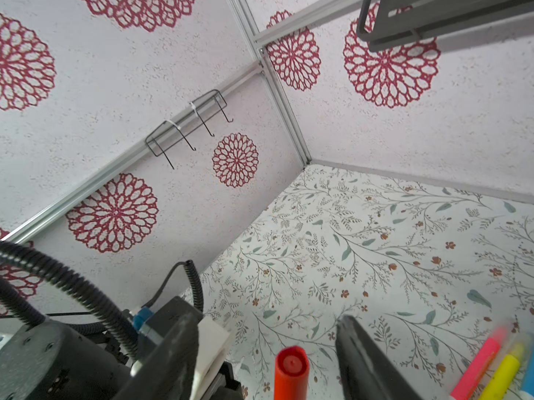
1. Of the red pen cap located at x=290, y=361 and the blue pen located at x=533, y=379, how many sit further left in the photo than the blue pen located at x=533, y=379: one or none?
one
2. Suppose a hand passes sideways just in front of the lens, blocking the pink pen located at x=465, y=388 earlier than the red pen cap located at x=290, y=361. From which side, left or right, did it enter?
right
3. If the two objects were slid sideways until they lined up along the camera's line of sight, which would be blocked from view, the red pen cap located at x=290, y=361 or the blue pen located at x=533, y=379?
the blue pen
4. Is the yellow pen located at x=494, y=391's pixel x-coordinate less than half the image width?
no
